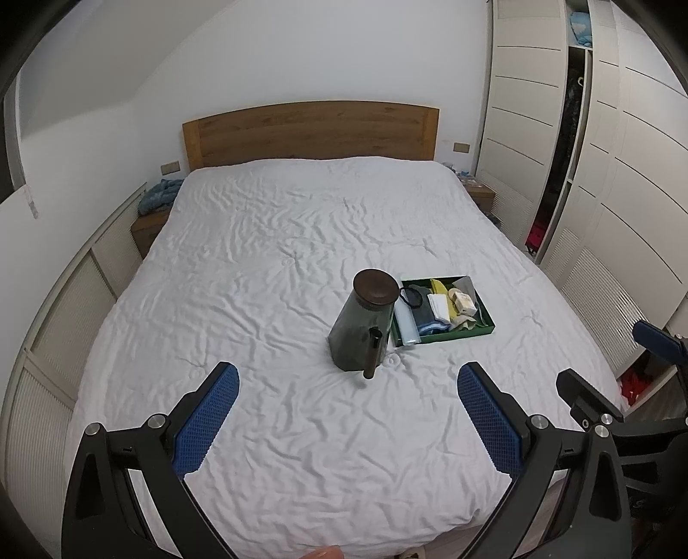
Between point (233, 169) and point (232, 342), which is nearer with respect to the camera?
point (232, 342)

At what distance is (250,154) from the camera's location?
1339 mm

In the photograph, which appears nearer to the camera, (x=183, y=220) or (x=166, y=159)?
(x=183, y=220)

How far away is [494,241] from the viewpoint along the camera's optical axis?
2.845 ft

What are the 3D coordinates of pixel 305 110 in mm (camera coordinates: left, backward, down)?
(221, -1240, -1012)

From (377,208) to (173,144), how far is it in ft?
4.228

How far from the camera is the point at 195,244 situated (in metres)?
0.790

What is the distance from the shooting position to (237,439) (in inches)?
15.66

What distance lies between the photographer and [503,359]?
1.738 ft

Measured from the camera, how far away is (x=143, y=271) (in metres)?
0.672

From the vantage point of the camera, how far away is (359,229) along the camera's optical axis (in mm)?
867

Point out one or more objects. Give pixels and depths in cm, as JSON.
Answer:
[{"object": "brown lid", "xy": [376, 287], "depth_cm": 41.4}, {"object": "white bed", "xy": [280, 240], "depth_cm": 81.1}, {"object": "green tray", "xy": [484, 330], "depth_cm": 57.2}, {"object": "wooden headboard", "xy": [310, 128], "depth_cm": 131.6}]

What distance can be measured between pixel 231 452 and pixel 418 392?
0.373 metres

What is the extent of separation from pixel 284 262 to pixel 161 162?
1.282 m

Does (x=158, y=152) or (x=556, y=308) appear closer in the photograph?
(x=556, y=308)

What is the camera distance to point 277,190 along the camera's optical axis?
105.1 centimetres

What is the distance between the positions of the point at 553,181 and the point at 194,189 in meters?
1.908

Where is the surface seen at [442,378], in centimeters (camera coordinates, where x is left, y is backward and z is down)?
(-20.1, -50.1, 18.2)
